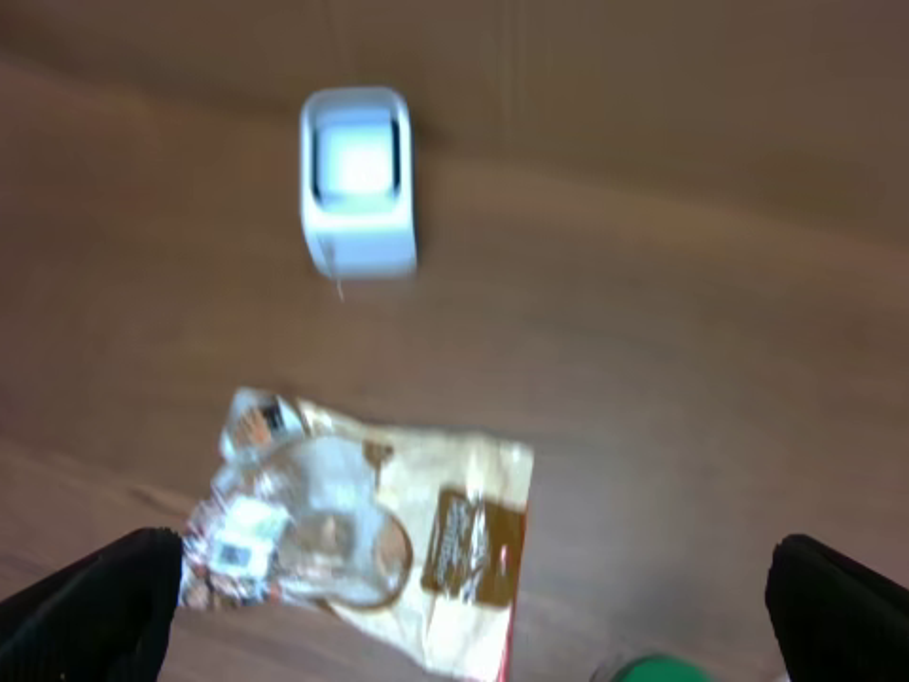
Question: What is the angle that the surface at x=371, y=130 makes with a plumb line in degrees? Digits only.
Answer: 73

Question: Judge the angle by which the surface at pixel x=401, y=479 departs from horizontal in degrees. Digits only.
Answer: 6

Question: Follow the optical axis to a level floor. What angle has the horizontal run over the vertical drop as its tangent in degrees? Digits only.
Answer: 26

